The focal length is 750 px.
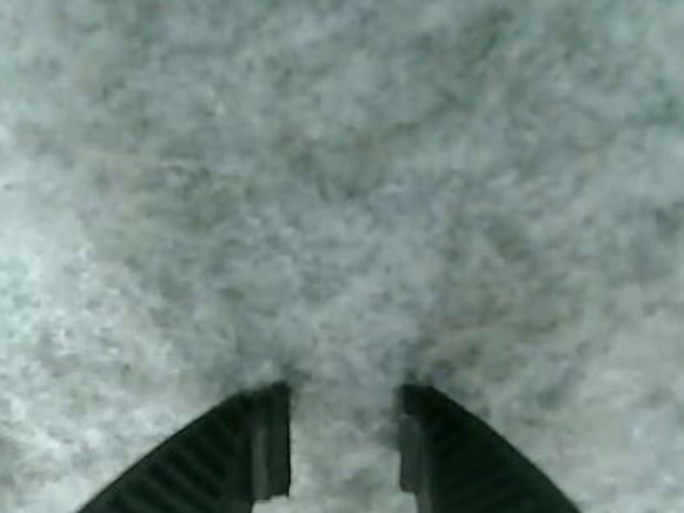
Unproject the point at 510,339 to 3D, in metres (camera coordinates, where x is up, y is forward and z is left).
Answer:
(-0.015, 0.138, -0.030)

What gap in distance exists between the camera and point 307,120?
0.400ft

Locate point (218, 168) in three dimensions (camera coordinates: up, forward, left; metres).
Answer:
(0.015, 0.125, 0.020)

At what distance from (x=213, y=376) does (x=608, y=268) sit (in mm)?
73

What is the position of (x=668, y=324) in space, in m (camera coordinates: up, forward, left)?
(-0.012, 0.135, -0.057)

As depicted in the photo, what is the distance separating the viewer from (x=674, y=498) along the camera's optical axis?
14.7cm

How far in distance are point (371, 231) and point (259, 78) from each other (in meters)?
0.031

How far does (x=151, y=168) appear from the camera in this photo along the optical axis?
125mm

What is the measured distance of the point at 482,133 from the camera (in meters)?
0.123

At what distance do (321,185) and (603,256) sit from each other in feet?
0.164

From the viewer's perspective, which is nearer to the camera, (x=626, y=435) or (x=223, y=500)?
(x=223, y=500)

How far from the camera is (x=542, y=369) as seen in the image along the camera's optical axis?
0.459 ft

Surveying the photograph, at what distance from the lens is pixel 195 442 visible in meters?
0.114

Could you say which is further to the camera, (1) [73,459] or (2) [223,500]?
(1) [73,459]

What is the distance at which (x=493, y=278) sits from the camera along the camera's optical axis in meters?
0.133

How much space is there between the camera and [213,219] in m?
0.128

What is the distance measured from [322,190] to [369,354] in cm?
3.2

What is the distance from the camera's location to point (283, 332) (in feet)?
0.448

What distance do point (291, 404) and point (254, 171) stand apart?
4.6cm

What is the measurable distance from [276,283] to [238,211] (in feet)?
0.048
